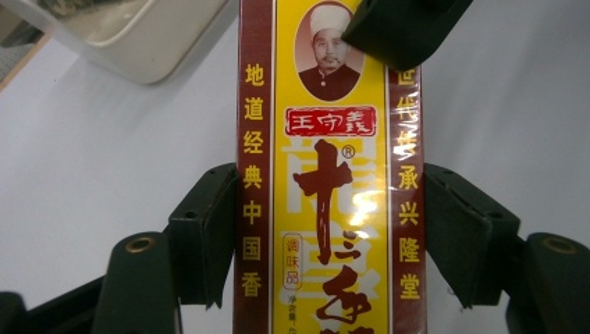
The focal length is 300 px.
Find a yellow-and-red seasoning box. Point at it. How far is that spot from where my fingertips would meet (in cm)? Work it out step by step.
Where the fingertips would meet: at (321, 187), depth: about 11.4 cm
Yellow-and-red seasoning box: at (330, 267), depth: about 8.2 cm
Ahead = object depth - fingertip depth = 8.2 - 11.4 = -3.2 cm
Right of the fingertips: about 0.0 cm
Down from the fingertips: about 2.0 cm
Distance = sqrt(ahead^2 + right^2 + down^2) = sqrt((-3.2)^2 + 0.0^2 + 2.0^2) = 3.8 cm
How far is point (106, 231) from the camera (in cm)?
19.5
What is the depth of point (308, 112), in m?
0.085
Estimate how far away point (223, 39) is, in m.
0.234
